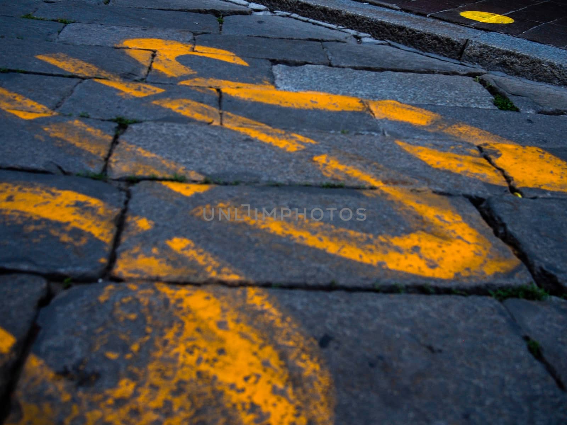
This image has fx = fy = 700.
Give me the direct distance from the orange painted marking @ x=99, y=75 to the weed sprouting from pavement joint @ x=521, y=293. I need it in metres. About 1.041 m.
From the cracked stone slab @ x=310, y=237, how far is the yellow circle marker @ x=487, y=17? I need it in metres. About 1.526 m.
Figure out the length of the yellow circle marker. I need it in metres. About 0.181 m.
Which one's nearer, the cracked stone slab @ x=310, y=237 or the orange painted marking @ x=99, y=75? The cracked stone slab.
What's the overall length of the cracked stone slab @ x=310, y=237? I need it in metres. About 0.629 m.
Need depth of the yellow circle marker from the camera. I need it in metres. About 2.314 m.
